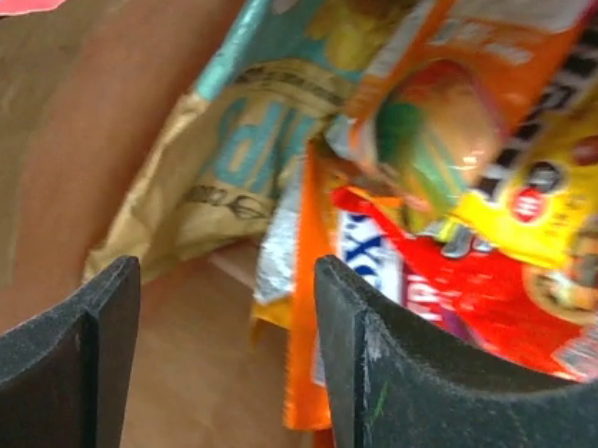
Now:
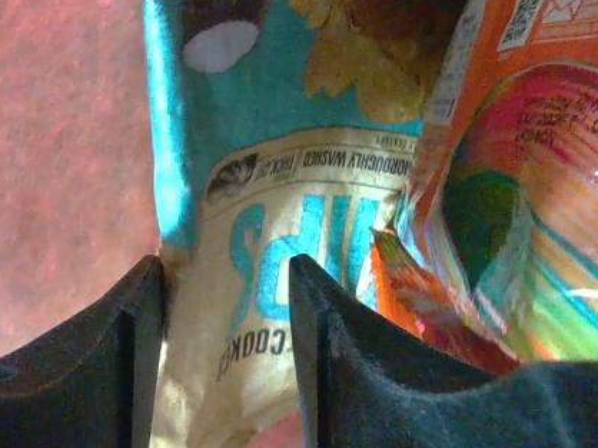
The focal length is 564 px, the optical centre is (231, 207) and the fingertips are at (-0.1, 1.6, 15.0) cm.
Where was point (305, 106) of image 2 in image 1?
[299, 43]
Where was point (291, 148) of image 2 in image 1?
[278, 67]
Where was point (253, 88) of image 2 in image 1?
[286, 25]
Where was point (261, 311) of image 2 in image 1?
[215, 172]
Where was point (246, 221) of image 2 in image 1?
[236, 106]
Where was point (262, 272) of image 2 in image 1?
[227, 145]
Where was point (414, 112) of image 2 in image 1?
[356, 65]
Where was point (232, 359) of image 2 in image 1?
[186, 200]
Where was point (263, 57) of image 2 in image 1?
[298, 9]
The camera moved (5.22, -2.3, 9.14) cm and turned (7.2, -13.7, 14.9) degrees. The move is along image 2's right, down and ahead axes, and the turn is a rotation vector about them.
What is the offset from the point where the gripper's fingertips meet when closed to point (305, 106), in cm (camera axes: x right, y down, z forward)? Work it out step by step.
Same point in image 1: (299, 43)
Lens distortion: small
With the camera's turn undone = (299, 43) rotated by (-7.2, 13.7, -14.9) degrees = (399, 81)
Disparity in x = 399 - 305 = 94 px
Pixels from centre = 399 - 231 = 168 px
Depth = (focal length * move right - pixels from centre * move ahead) / disparity = (564 * 5.22 - 168 * 9.14) / 94 = (2944.08 - 1535.52) / 94 = 1408.56 / 94 = 15.0 cm
Right of the camera = (x - centre x) * depth / focal length = (305 - 231) * 15.0 / 564 = 2.0 cm
Down from the camera = (y - centre y) * depth / focal length = (106 - 207) * 15.0 / 564 = -2.7 cm
From the fingertips = (right, down, depth) - fingertips = (2.0, -2.7, 15.0) - (-0.1, 1.6, 15.0) = (2.1, -4.3, 0.0) cm
Would the fingertips close on that exact spot? no
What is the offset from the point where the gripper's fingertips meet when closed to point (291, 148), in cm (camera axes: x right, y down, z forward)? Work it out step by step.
Same point in image 1: (278, 67)
Lens distortion: small
With the camera's turn undone = (278, 67) rotated by (-7.2, 13.7, -14.9) degrees = (385, 110)
Disparity in x = 385 - 291 = 94 px
Pixels from centre = 385 - 231 = 154 px
Depth = (focal length * move right - pixels from centre * move ahead) / disparity = (564 * 5.22 - 154 * 9.14) / 94 = (2944.08 - 1407.56) / 94 = 1536.52 / 94 = 16.3 cm
Right of the camera = (x - centre x) * depth / focal length = (291 - 231) * 16.3 / 564 = 1.7 cm
Down from the camera = (y - centre y) * depth / focal length = (148 - 207) * 16.3 / 564 = -1.7 cm
From the fingertips = (right, down, depth) - fingertips = (1.7, -1.7, 16.3) - (-0.1, 1.6, 15.0) = (1.8, -3.3, 1.3) cm
Would the fingertips close on that exact spot? no
